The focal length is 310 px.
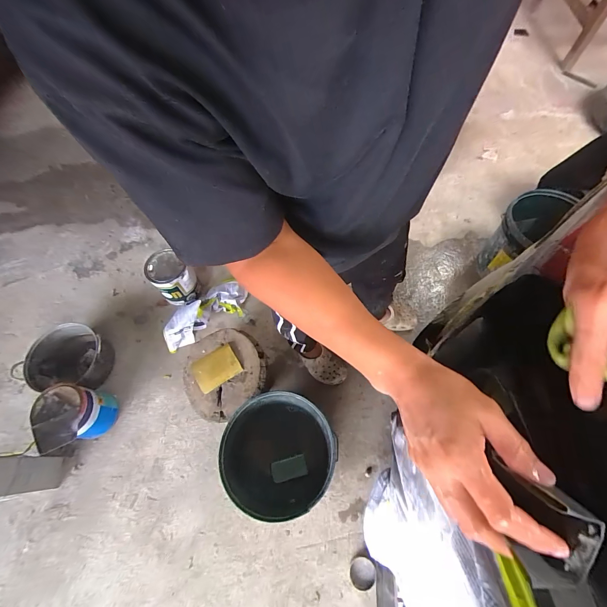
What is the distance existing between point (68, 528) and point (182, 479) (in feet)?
1.136

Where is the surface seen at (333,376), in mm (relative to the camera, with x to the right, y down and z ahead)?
(113, 272, 1156)

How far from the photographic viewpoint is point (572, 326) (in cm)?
22.7

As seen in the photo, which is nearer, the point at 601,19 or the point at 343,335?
the point at 343,335

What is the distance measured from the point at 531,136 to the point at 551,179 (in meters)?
0.751

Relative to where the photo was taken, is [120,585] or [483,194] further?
[483,194]

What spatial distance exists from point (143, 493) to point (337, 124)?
1232 millimetres

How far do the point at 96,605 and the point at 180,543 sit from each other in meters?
0.246

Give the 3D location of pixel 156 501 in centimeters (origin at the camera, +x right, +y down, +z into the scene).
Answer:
(-48.5, 65.1, 101.5)

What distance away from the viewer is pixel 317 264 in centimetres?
33.7

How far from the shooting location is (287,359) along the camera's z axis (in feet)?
4.133

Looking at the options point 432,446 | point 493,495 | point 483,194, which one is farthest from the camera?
point 483,194

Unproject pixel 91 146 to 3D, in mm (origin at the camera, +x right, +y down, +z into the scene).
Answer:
(-139, -103, 203)

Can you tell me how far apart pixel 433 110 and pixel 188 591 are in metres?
1.280

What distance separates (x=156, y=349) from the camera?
49.42 inches

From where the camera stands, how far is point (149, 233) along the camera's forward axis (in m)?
1.553

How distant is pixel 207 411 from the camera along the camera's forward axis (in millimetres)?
945

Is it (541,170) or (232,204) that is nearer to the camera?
(232,204)

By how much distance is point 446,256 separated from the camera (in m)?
1.415

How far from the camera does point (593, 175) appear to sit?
110.8 centimetres

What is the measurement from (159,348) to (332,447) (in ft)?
2.700

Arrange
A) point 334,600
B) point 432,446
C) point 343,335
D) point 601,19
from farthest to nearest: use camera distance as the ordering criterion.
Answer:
point 601,19
point 334,600
point 343,335
point 432,446

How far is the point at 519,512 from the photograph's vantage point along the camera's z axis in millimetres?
204
